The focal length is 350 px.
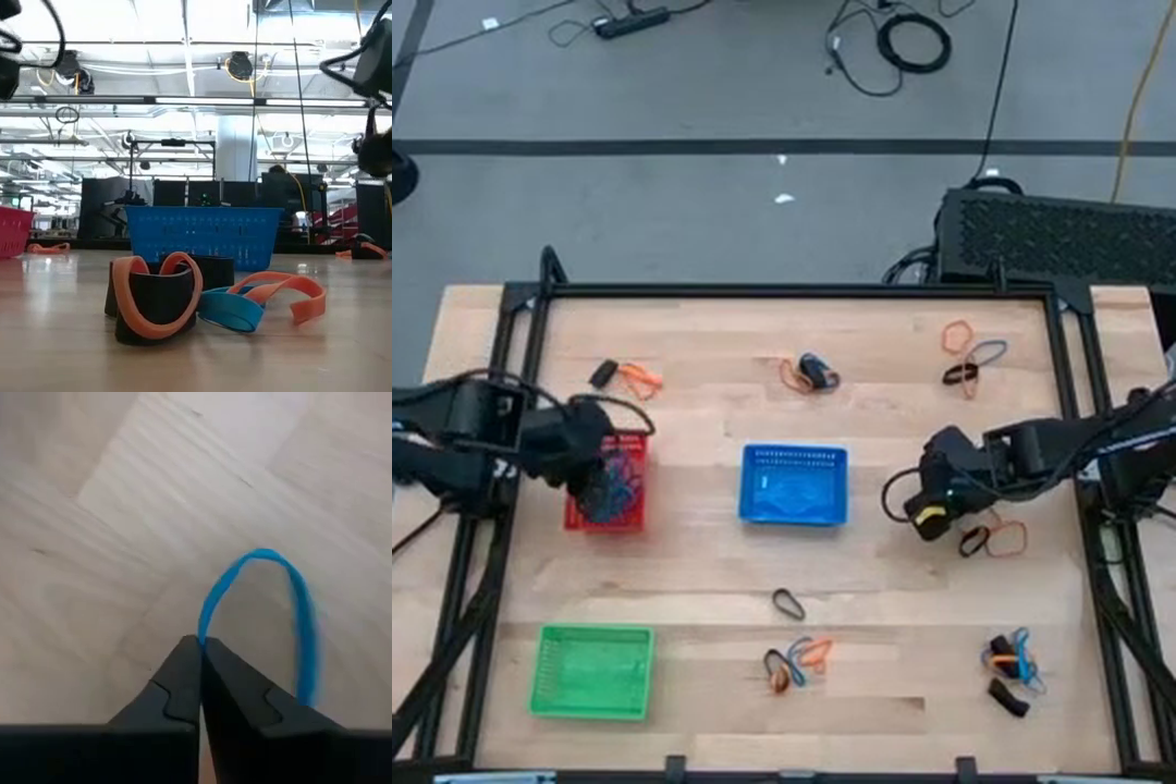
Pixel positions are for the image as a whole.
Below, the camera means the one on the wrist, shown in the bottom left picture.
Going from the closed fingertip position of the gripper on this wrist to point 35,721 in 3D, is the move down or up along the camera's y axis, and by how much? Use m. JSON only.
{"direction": "down", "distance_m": 0.034}

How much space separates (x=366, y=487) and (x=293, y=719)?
84 mm

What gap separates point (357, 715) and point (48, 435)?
146 millimetres

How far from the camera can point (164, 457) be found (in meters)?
0.122

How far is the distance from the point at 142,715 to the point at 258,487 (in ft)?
0.281

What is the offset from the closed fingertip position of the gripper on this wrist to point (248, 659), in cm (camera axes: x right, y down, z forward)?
(1.6, 0.5, 1.4)

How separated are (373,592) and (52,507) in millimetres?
115

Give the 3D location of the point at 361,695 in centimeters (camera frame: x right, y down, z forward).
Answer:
(5.4, 3.5, 12.0)

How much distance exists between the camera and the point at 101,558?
0.128 metres

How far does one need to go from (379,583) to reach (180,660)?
7.2cm

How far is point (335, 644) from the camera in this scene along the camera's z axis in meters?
0.119

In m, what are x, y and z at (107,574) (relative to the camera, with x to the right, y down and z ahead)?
(-0.033, -0.005, 0.128)

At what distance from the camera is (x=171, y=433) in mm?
121

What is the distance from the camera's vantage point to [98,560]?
0.128m

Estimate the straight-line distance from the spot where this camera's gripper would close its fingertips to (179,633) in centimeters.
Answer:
1.9

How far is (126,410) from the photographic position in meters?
0.122

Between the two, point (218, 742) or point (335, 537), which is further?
point (335, 537)

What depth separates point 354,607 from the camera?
11.8 centimetres

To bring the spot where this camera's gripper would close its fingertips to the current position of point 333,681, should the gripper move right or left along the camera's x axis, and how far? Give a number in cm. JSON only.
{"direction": "right", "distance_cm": 4.3}

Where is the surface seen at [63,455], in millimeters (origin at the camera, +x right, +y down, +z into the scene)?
(-49, -49, 126)

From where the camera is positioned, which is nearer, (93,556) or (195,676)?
(195,676)

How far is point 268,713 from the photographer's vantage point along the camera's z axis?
0.207 ft

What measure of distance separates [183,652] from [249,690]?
25 millimetres

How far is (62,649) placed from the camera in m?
0.133

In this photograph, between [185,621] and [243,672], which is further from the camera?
[185,621]
